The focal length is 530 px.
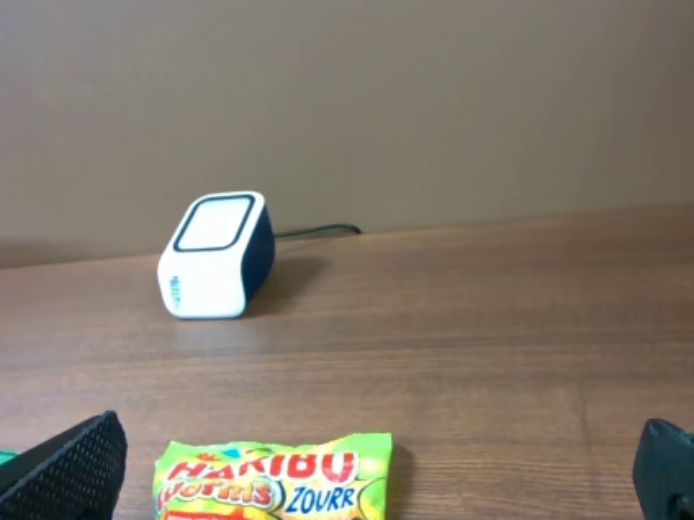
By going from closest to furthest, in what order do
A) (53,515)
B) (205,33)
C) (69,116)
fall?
(53,515) < (205,33) < (69,116)

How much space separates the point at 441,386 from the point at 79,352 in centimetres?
34.9

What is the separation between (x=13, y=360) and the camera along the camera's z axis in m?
0.530

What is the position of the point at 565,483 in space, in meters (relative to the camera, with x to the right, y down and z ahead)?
(0.122, 0.124, 0.290)

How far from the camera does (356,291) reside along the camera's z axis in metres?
0.526

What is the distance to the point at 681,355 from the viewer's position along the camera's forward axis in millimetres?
360

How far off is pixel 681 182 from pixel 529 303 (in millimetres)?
259

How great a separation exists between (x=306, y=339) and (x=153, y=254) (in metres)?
0.333

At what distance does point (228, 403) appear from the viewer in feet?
1.345

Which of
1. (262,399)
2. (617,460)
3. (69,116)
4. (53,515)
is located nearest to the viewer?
(53,515)

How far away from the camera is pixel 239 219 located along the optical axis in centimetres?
54.0

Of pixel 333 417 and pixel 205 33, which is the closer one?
pixel 333 417

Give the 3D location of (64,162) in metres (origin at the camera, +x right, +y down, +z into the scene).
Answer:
(-0.347, -0.121, 0.672)

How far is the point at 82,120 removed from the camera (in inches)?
25.17

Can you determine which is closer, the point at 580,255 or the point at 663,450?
the point at 663,450

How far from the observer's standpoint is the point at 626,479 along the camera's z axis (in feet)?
0.932

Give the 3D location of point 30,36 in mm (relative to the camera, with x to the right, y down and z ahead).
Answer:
(-349, -248, 600)

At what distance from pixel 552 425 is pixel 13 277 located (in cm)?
70.2

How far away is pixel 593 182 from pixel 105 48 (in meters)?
0.558

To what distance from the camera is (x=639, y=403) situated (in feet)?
1.084

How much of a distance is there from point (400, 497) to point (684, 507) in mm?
248

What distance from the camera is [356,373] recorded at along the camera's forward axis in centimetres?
41.3
